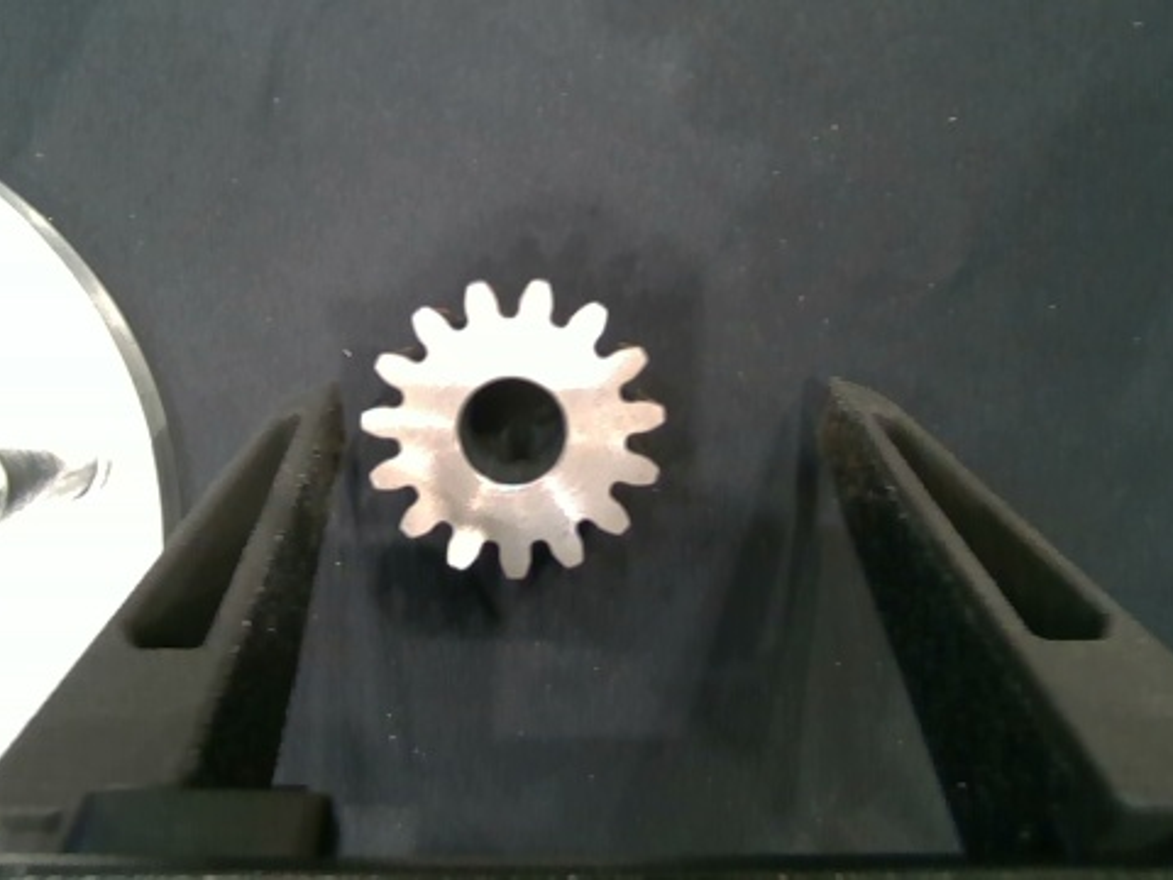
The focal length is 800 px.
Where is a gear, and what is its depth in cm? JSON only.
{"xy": [514, 419], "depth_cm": 13.4}
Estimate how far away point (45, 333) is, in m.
0.128
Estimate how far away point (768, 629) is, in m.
0.139
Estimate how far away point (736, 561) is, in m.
0.138
